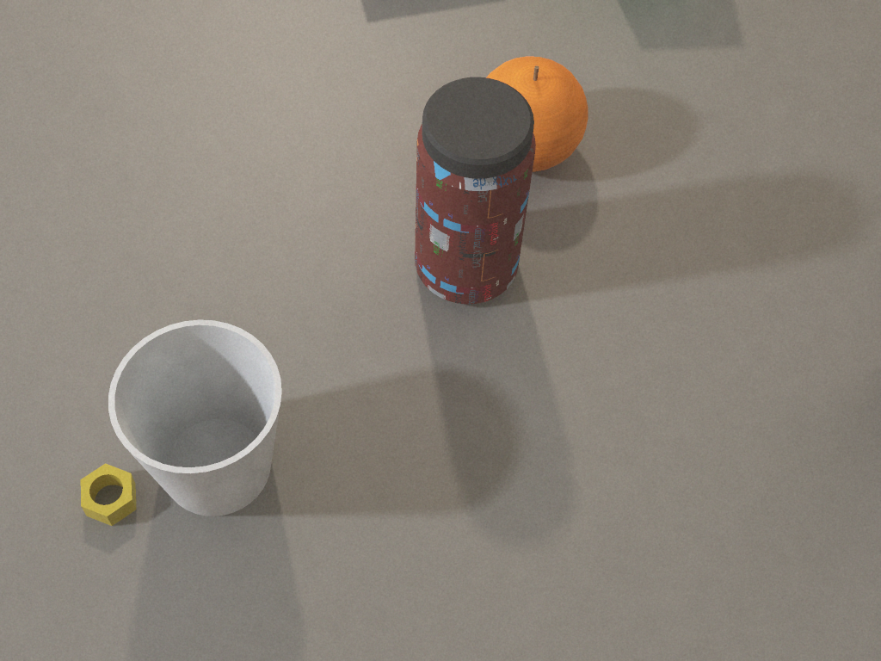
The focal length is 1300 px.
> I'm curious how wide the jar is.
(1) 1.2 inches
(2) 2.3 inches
2
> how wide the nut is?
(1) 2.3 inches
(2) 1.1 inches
2
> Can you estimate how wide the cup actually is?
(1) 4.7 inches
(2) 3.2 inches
2
